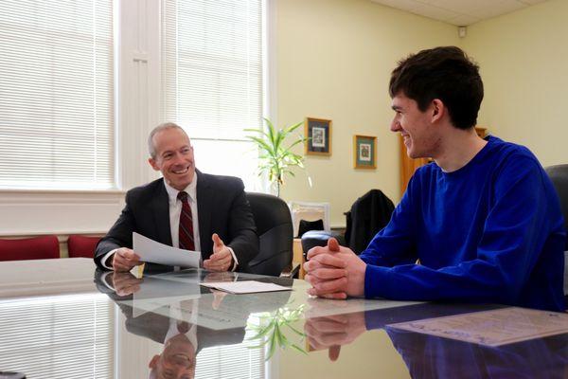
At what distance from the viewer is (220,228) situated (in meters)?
2.55

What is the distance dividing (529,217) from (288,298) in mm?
591

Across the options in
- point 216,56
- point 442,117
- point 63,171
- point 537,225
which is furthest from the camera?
point 216,56

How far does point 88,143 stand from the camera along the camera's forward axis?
4766mm

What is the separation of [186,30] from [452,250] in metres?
4.36

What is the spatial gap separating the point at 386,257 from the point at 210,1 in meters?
4.34

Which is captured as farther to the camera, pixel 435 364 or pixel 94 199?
pixel 94 199

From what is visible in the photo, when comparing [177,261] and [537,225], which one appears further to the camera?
[177,261]

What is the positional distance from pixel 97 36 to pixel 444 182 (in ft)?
13.2

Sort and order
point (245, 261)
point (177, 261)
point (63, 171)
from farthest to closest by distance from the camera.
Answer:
point (63, 171) > point (245, 261) > point (177, 261)

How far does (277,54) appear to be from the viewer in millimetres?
5852

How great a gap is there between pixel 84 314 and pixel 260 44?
16.2 ft

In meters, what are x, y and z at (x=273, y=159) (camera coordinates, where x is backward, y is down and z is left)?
(-5.39, -0.29, 0.10)

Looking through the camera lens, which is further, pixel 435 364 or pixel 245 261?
pixel 245 261

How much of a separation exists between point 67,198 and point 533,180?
3999 mm

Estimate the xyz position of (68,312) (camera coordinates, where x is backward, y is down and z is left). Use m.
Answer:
(-1.22, 0.27, 0.47)

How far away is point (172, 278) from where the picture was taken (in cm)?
181

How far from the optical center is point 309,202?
5.88 m

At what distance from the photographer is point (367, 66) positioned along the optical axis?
260 inches

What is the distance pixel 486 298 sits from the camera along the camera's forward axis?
125 cm

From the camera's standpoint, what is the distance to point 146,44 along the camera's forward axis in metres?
5.00

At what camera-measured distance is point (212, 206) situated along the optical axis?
101 inches

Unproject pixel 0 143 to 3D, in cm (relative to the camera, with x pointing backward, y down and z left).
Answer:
(-436, -36, 220)
